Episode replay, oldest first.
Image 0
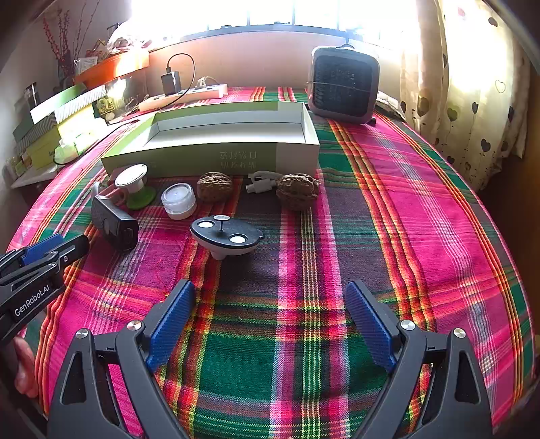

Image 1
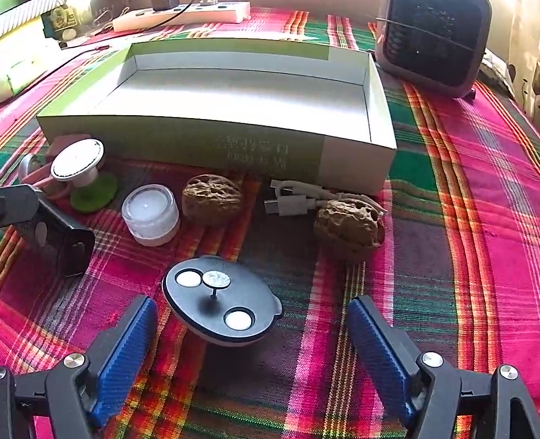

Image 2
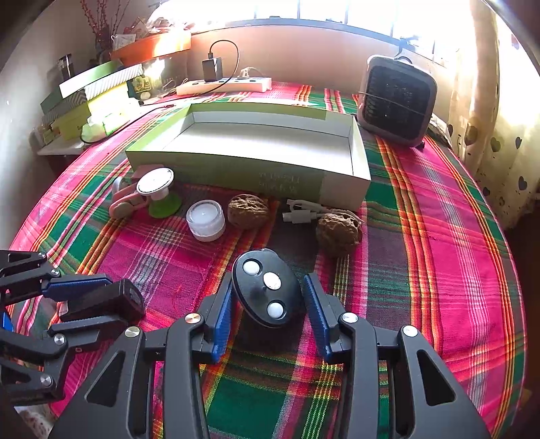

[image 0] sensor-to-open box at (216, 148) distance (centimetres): 17.3
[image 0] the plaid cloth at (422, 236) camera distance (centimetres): 14.3
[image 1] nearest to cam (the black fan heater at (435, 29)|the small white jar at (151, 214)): small white jar
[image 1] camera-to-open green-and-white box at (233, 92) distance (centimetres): 23.3
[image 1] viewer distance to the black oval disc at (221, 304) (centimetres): 10.3
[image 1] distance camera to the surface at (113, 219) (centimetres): 14.9
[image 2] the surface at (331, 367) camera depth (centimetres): 9.3
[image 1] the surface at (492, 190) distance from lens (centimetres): 17.5
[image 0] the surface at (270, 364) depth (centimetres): 8.9
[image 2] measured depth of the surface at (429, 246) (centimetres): 14.4
